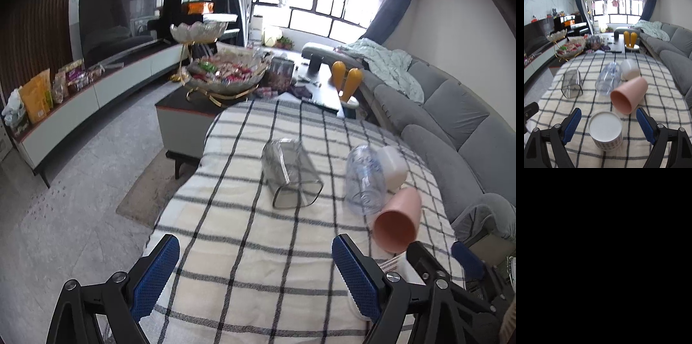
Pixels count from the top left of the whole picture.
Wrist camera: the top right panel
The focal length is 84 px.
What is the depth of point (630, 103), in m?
0.183
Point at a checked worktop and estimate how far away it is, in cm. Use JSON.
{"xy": [655, 101], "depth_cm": 25.0}
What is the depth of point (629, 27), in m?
2.207
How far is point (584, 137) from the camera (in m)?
0.182
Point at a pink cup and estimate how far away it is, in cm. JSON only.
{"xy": [628, 94], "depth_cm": 19.0}
